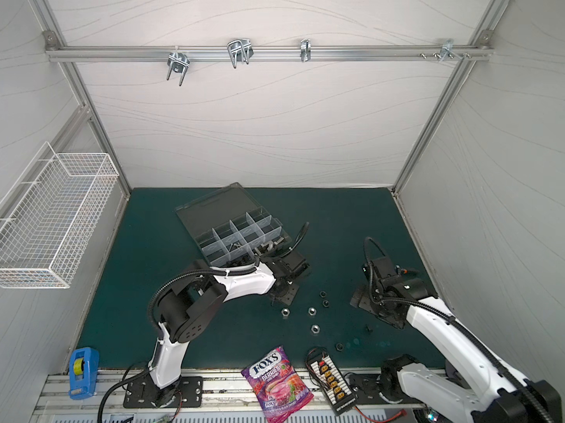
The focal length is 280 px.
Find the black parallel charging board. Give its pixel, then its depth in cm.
(323, 367), 77.0 cm
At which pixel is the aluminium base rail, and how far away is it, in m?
(414, 385), 0.611 m
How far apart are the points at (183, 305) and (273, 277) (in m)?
0.224
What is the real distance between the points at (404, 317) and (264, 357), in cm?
39.6
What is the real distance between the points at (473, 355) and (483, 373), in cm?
2.8
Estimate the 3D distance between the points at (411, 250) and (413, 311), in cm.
58.5
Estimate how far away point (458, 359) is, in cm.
47.7
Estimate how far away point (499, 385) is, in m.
0.416
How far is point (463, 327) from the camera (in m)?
0.492
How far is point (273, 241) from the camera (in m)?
1.048
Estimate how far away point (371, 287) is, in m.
0.655
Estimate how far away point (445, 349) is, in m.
0.499
